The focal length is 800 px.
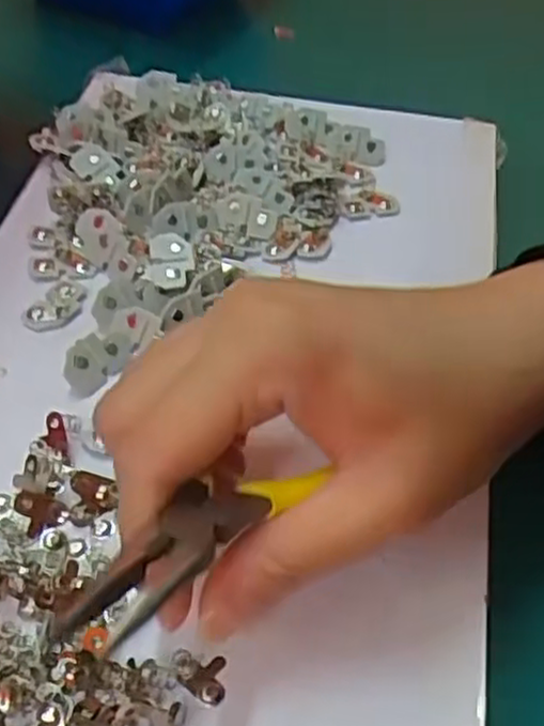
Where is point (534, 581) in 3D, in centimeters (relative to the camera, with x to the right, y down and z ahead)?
(9.3, 7.7, 27.2)

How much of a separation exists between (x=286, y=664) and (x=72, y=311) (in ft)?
0.529

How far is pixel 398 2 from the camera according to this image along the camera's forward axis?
0.928 meters

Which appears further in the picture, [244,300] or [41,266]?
[41,266]

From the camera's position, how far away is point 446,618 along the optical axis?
0.229 m

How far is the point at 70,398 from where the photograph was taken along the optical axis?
11.06 inches

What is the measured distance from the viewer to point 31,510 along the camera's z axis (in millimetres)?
244

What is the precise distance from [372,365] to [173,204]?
17.3 centimetres

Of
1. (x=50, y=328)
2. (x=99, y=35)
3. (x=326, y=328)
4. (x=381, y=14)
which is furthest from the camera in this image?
(x=381, y=14)

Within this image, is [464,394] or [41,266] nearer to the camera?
[464,394]

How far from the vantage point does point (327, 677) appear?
21.5cm

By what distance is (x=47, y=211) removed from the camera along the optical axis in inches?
13.68

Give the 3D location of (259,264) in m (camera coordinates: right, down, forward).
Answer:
(-0.005, -0.039, 0.334)

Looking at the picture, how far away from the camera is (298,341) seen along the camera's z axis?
18.7 centimetres

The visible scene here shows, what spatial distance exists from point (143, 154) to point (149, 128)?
27mm

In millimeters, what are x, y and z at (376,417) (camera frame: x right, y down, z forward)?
(25, 13, 189)

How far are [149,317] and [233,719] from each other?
5.83 inches

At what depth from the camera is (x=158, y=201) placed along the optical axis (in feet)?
1.128

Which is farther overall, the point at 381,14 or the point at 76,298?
the point at 381,14

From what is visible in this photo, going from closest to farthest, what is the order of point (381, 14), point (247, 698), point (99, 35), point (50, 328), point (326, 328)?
point (326, 328)
point (247, 698)
point (50, 328)
point (99, 35)
point (381, 14)

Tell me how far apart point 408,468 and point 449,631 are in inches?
2.59

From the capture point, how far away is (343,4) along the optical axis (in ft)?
3.067
